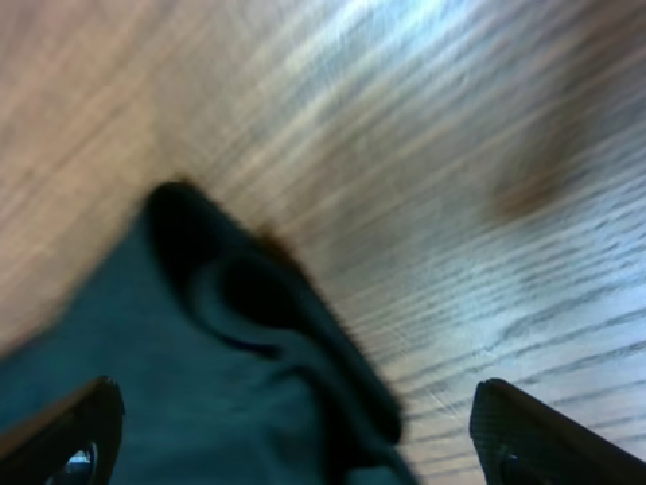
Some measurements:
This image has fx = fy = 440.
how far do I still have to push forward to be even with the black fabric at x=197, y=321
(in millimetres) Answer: approx. 82 mm
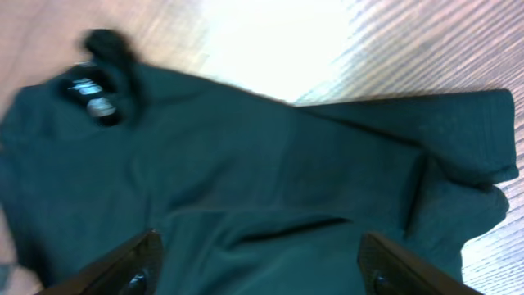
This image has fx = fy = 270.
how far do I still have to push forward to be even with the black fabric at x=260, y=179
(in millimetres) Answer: approx. 164 mm
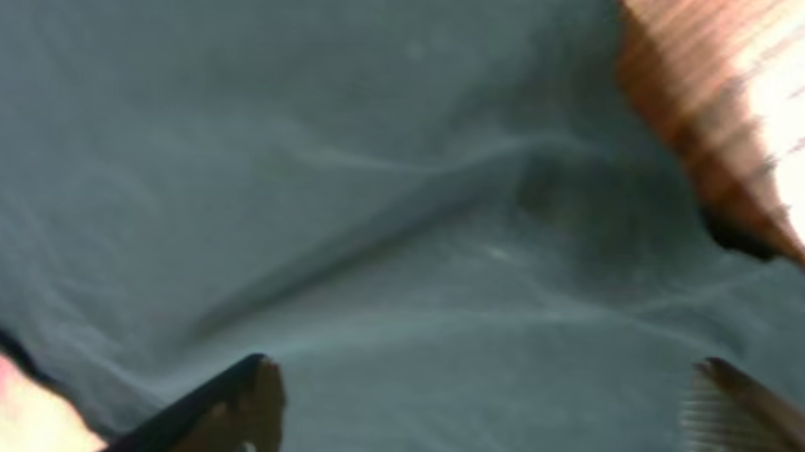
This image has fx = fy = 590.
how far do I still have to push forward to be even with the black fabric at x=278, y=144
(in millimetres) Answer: approx. 118 mm
